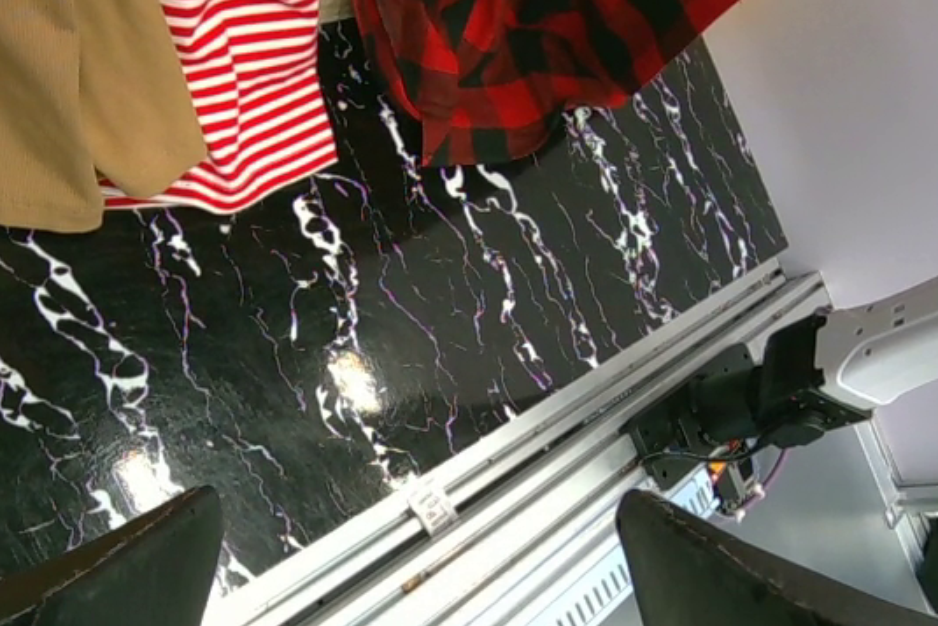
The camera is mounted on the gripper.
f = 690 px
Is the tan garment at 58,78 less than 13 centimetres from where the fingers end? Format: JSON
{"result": false}
